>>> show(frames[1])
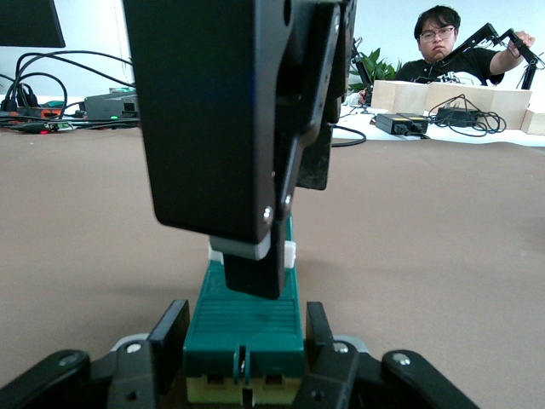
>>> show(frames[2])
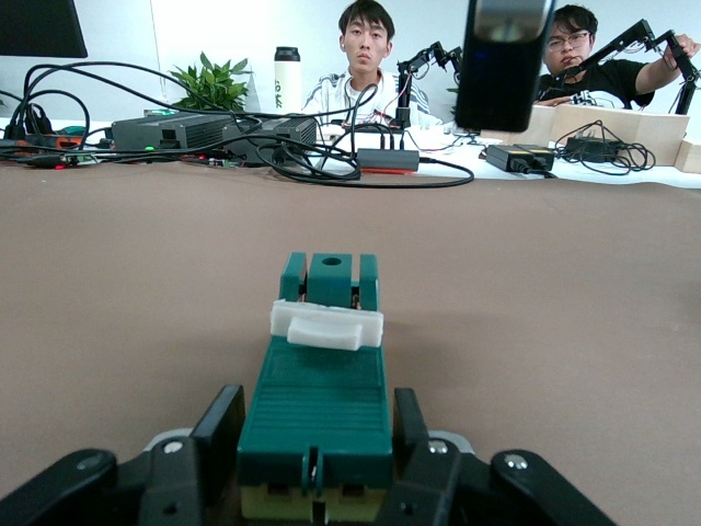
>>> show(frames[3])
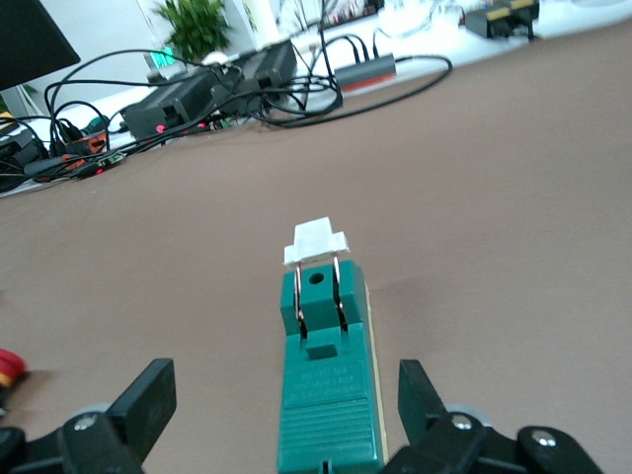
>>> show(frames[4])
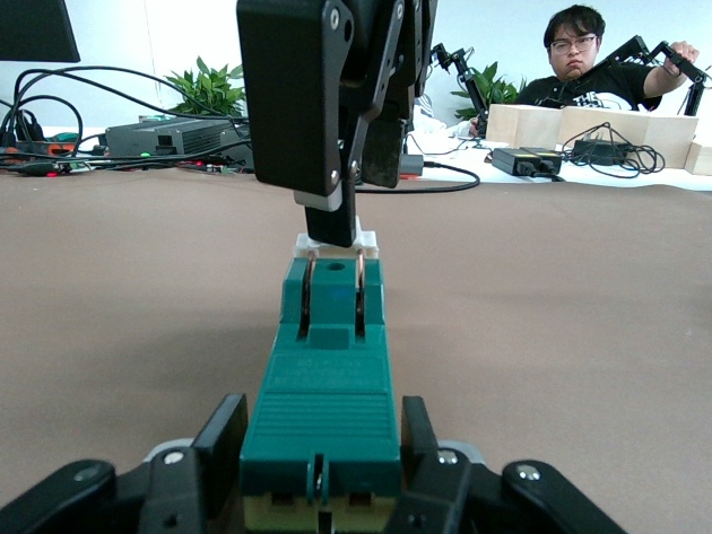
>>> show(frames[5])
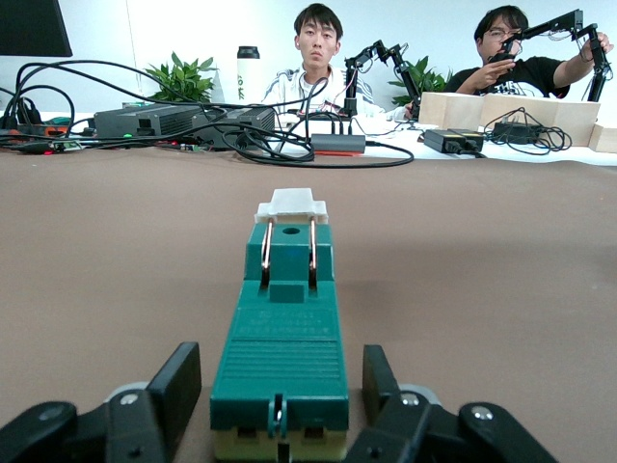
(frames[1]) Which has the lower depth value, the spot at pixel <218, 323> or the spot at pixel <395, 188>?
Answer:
The spot at pixel <218, 323>.
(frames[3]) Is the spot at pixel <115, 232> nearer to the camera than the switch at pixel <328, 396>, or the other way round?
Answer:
The switch at pixel <328, 396>.
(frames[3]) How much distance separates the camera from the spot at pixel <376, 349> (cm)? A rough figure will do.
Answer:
Approx. 22 cm.
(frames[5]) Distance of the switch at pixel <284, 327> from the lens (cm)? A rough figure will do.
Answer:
Approx. 14 cm.
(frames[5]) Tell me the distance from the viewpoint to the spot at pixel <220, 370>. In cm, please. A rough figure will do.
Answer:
Approx. 12 cm.
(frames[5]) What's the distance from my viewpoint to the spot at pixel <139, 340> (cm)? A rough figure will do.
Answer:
Approx. 18 cm.
